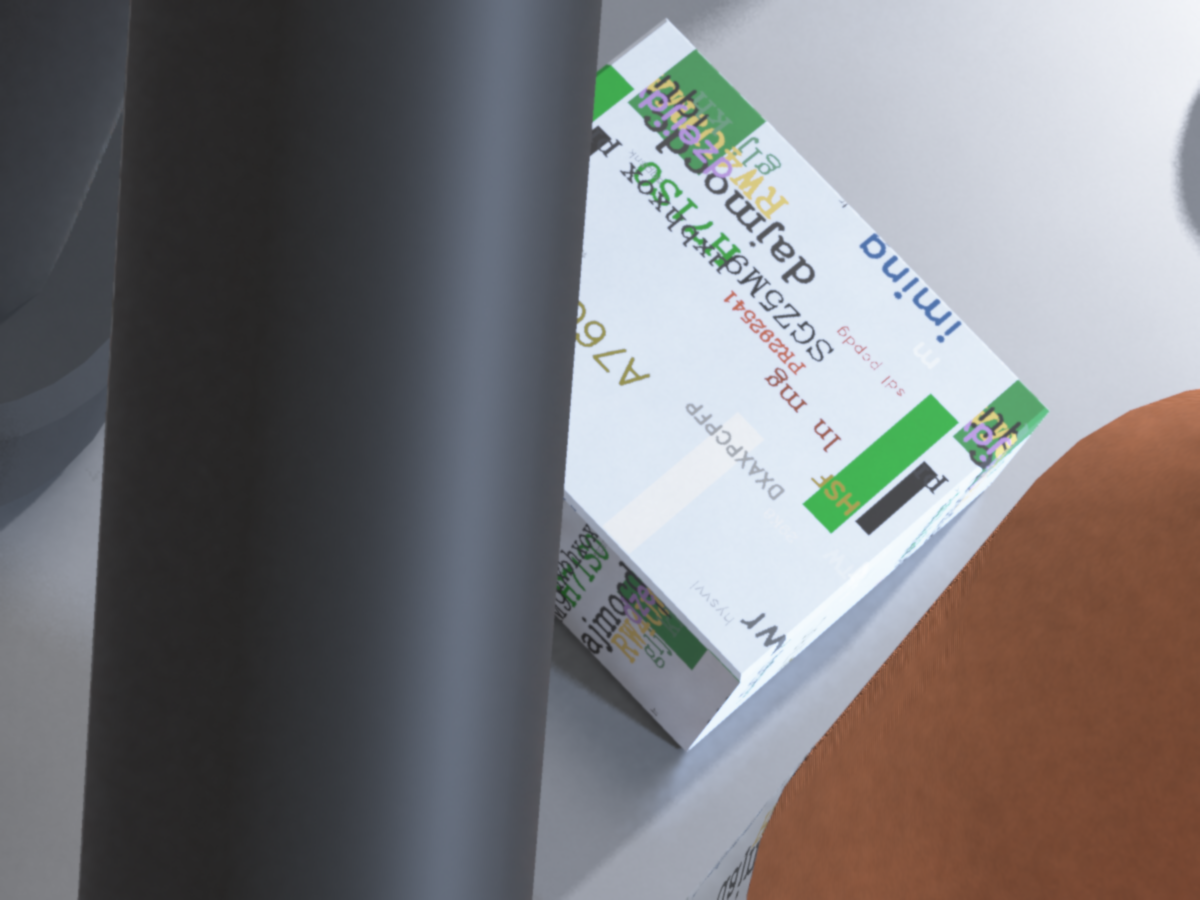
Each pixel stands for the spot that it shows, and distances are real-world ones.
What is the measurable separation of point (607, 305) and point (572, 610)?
1.86 inches

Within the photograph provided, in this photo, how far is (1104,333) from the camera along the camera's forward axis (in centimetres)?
88.0

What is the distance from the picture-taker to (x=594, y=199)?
0.829m

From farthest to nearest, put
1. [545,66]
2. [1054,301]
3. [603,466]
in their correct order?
[1054,301]
[603,466]
[545,66]

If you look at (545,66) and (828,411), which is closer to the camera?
(545,66)

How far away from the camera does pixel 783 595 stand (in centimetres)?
80.8

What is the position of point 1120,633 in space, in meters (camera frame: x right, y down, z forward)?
(0.054, 0.019, 0.560)

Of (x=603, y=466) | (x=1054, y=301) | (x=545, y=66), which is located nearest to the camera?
(x=545, y=66)

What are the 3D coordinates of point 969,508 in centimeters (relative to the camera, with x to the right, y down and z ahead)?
(5.9, 0.9, 85.8)

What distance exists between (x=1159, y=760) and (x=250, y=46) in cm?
12.6

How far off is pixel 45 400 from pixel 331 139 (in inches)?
11.33

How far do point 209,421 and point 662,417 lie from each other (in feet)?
1.012

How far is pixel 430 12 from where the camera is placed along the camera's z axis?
0.500 meters

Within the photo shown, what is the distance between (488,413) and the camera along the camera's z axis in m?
0.513

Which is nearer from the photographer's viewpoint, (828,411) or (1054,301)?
(828,411)

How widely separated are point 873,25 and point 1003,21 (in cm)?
2.4

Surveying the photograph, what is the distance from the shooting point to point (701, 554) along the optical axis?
0.807 meters

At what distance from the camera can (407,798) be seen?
51.8 centimetres

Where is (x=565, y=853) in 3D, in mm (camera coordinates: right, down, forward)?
(-5, 61, 812)

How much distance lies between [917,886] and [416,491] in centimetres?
10.3

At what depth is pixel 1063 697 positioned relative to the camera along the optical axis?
1.848 ft

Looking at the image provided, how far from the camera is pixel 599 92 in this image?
837 mm
